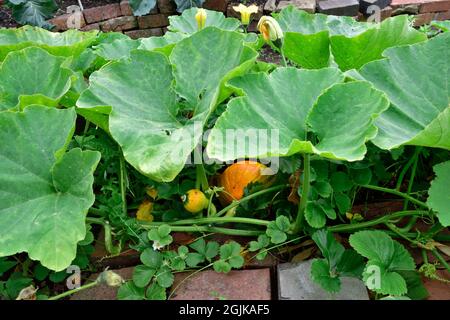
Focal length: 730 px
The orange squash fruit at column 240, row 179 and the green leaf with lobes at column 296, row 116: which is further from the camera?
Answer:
orange squash fruit
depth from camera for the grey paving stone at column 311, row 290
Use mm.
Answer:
1403
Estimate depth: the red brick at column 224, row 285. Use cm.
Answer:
143.7
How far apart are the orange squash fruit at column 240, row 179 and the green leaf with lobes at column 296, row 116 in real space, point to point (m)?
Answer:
0.277
